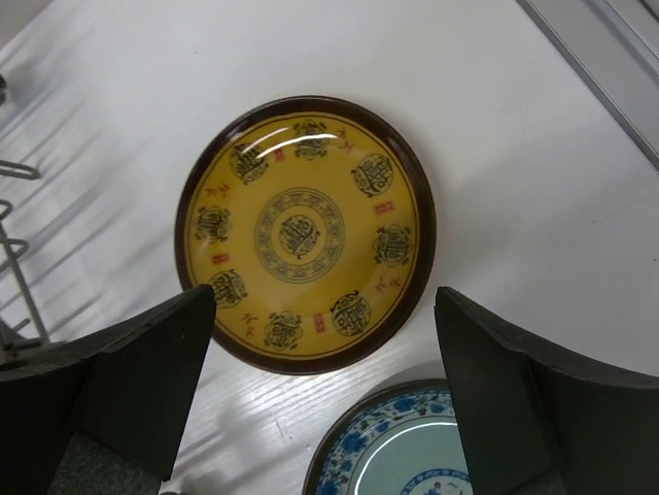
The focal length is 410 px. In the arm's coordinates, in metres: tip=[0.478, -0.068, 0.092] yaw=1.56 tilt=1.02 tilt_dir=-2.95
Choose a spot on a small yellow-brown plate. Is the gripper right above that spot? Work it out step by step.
Small yellow-brown plate: pixel (305, 219)
Going straight down, the gripper lands at: (369, 295)
Offset right in the picture ≈ -0.037 m
Offset up in the picture ≈ 0.044 m
Picture right, in the arm's axes = (cos(yaw), sin(yaw)) = (cos(1.56), sin(1.56)) = (0.011, 1.000)
Picture up, in the arm's axes = (-sin(yaw), cos(yaw)) = (-1.000, 0.011)
Move = offset right × picture right + offset up × picture up = -0.037 × (0.011, 1.000) + 0.044 × (-1.000, 0.011) = (-0.044, -0.037) m
New position = tip + move = (0.478, -0.068) + (-0.044, -0.037) = (0.434, -0.105) m
Distance to move = √((-0.044)² + (-0.037)²) = 0.057 m
Lined up (within 0.02 m)? 0.057 ≥ 0.02, so no
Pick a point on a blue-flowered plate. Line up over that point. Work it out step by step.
Blue-flowered plate: pixel (396, 446)
Going straight down, the gripper lands at: (369, 295)
Offset right in the picture ≈ 0.013 m
Offset up in the picture ≈ -0.076 m
Picture right, in the arm's axes = (cos(yaw), sin(yaw)) = (cos(1.56), sin(1.56)) = (0.011, 1.000)
Picture up, in the arm's axes = (-sin(yaw), cos(yaw)) = (-1.000, 0.011)
Move = offset right × picture right + offset up × picture up = 0.013 × (0.011, 1.000) + (-0.076) × (-1.000, 0.011) = (0.076, 0.012) m
New position = tip + move = (0.478, -0.068) + (0.076, 0.012) = (0.554, -0.056) m
Distance to move = √(0.076² + 0.012²) = 0.077 m
Lined up before the move (within 0.02 m)? 0.077 ≥ 0.02, so no
